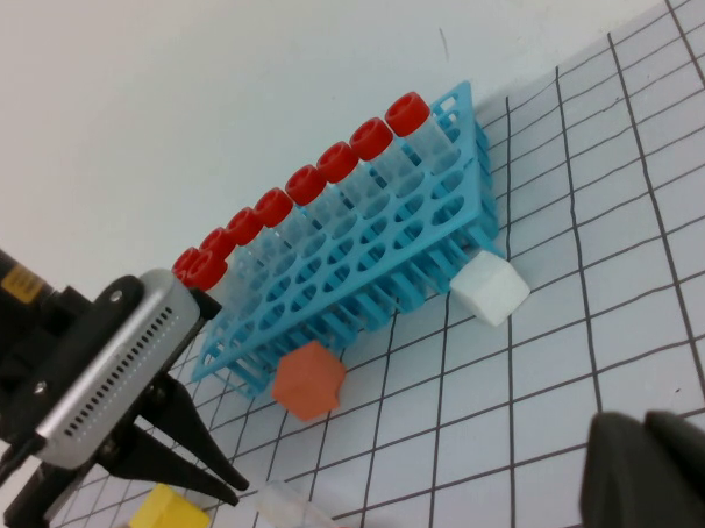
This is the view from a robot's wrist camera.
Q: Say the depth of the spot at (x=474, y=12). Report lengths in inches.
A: 21.4 inches
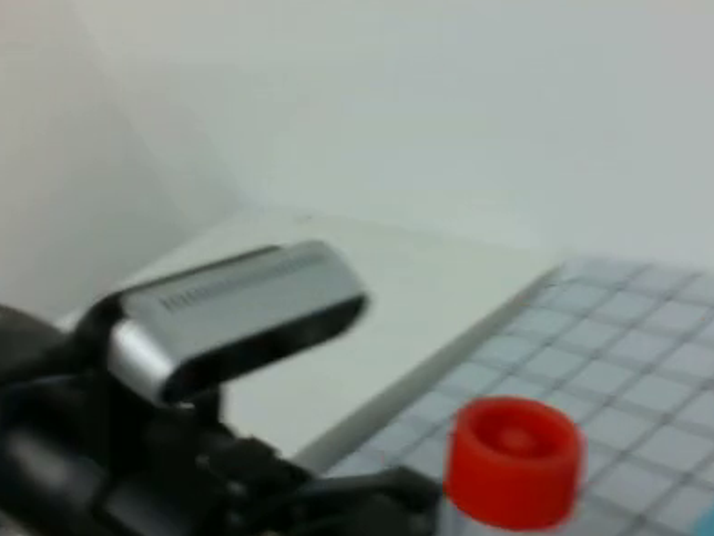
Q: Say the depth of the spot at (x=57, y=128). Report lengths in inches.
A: 53.8 inches
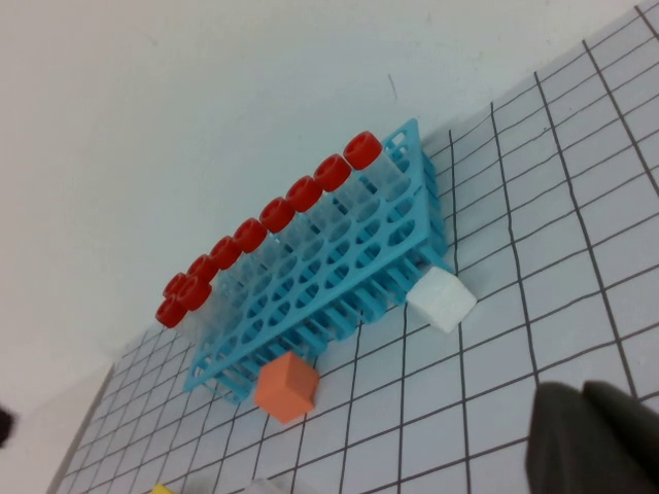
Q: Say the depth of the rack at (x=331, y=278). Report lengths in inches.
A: 18.6 inches
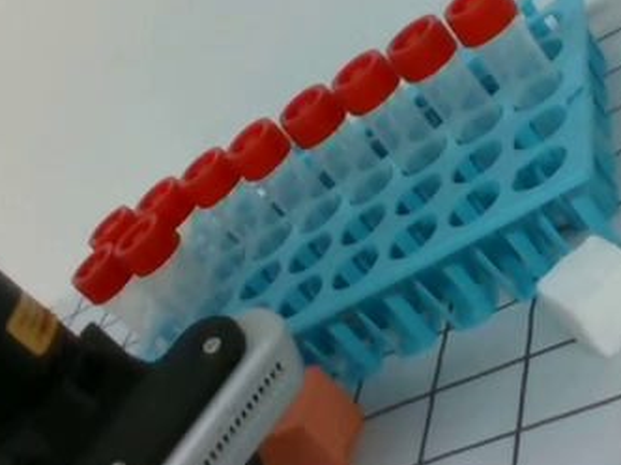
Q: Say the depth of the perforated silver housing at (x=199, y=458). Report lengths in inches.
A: 12.5 inches
